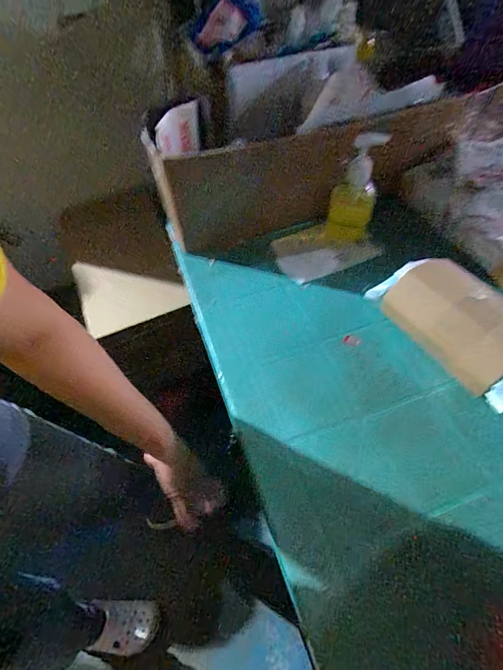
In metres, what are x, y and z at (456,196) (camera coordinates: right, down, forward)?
(0.320, -0.216, 0.541)

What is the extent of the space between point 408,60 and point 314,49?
15.9 cm

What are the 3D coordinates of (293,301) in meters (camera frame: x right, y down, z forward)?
(0.059, -0.048, 0.491)

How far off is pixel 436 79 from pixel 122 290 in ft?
2.172

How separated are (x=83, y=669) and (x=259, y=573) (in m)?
0.422

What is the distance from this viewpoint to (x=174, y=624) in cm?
80.7

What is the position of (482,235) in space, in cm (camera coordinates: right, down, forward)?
(32.9, -14.1, 49.5)

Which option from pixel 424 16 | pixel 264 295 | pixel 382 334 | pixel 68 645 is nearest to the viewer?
pixel 424 16

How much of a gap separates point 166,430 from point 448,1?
0.498 metres

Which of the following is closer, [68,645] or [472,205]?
[472,205]

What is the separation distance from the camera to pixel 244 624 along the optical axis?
797mm

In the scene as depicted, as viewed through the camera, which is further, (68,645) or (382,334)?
(68,645)

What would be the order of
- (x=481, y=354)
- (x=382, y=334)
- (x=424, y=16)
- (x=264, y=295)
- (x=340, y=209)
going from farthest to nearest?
(x=340, y=209), (x=264, y=295), (x=382, y=334), (x=481, y=354), (x=424, y=16)

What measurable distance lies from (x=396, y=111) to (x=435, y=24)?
0.623 ft

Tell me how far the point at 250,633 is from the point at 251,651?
0.030 meters

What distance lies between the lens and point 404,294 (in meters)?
0.437

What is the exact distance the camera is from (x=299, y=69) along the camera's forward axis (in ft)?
1.800

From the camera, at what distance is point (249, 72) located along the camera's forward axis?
1.682 feet

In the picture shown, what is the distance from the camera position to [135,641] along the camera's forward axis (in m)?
0.758

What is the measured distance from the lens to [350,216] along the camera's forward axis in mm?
584

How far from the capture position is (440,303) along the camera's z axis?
1.368 ft

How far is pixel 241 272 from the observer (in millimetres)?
521
